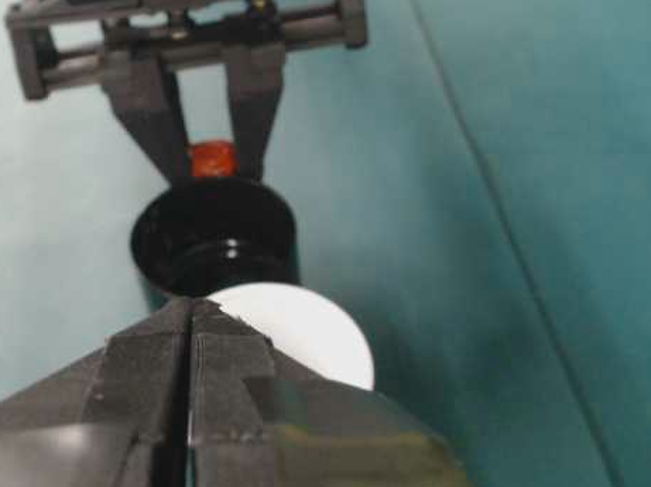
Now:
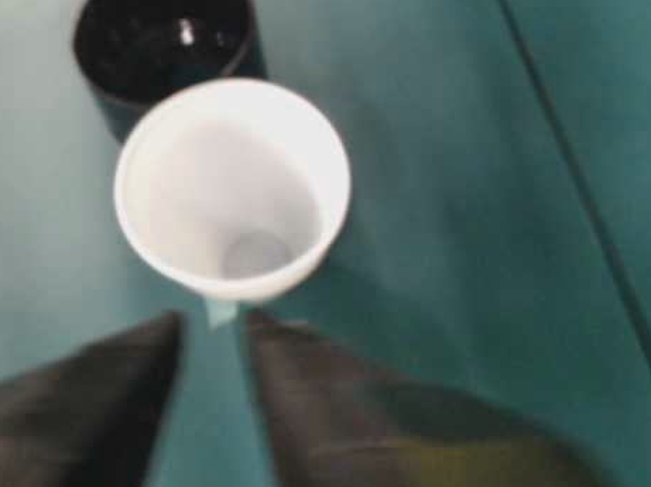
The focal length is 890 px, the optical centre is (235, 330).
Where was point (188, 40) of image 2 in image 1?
[233, 255]
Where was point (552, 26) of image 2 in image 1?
[561, 274]
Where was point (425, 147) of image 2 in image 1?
[443, 367]
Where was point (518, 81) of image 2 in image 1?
[530, 317]
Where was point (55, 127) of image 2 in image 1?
[102, 321]
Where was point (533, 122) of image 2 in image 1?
[543, 353]
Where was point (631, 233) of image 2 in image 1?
[636, 460]
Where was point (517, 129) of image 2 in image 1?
[528, 358]
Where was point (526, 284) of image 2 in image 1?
out of view
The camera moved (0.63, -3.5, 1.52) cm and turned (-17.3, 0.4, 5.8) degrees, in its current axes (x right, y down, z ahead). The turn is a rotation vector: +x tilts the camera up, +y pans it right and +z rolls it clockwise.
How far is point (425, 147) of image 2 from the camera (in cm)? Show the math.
Match in image 1: (443, 367)
Lens distortion: small
With the camera's turn undone = (443, 367) rotated by (17.3, -0.4, -5.8) degrees = (433, 71)
Shift in y = 71 - 147 = -76 px
Pixels from centre = 71 - 330 = -259 px
Depth = (focal length * move down - pixels from centre * move ahead) / shift = (890 * (-3.5) - (-259) * 1.52) / (-76) = (-3115 - (-393.68)) / (-76) = -2721.32 / (-76) = 35.8 cm
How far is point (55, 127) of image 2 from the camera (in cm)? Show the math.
Match in image 1: (102, 321)
Lens distortion: small
With the camera's turn undone = (102, 321) rotated by (17.3, -0.4, -5.8) degrees = (75, 58)
Shift in y = 58 - 127 = -69 px
Pixels from centre = 58 - 330 = -272 px
Depth = (focal length * move down - pixels from centre * move ahead) / shift = (890 * (-3.5) - (-272) * 1.52) / (-69) = (-3115 - (-413.44)) / (-69) = -2701.56 / (-69) = 39.2 cm
